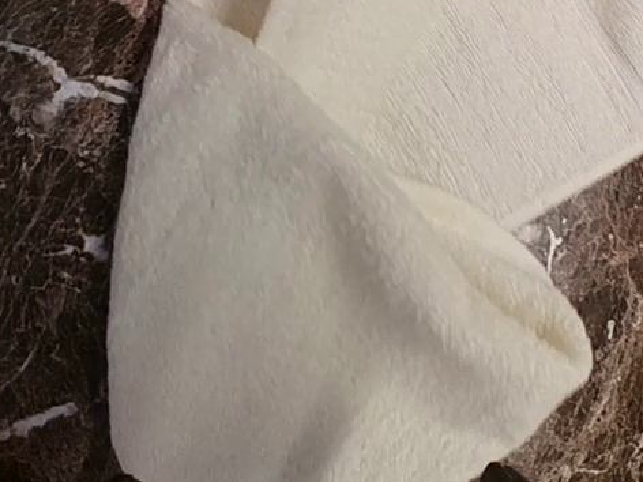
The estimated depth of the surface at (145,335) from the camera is 138 millimetres.
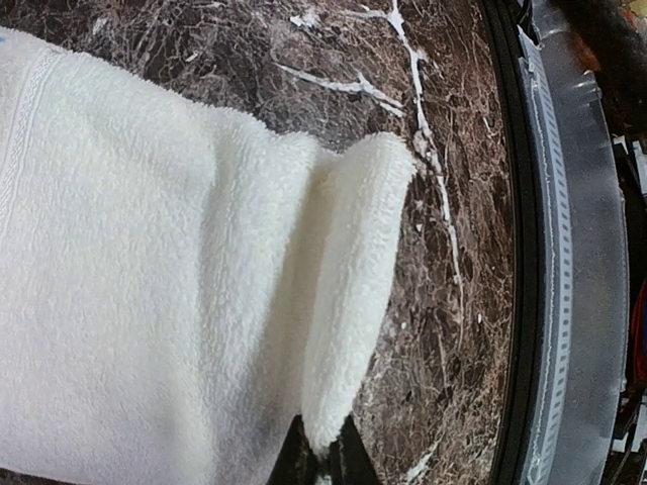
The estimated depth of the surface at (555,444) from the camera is 238 millimetres.
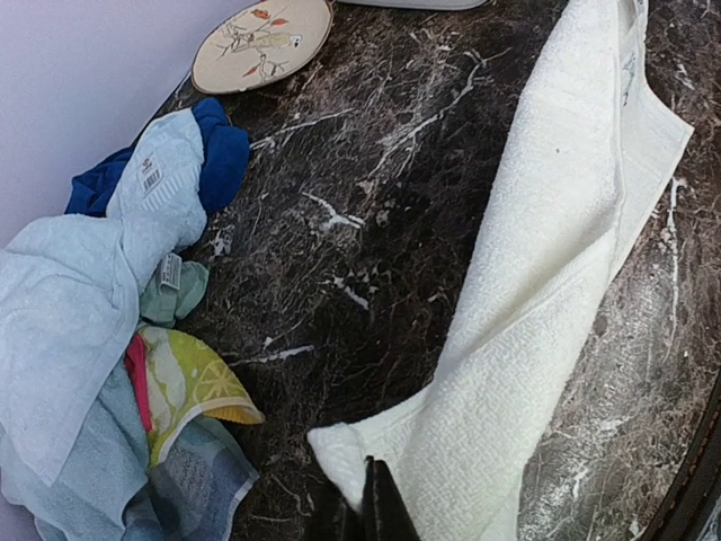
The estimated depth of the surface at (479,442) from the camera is 113 millimetres.
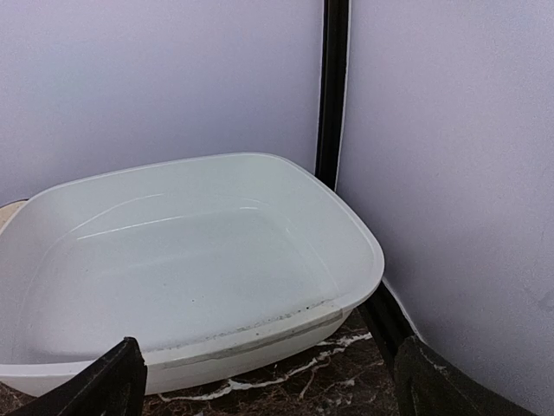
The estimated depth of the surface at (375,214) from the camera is 384 millimetres.
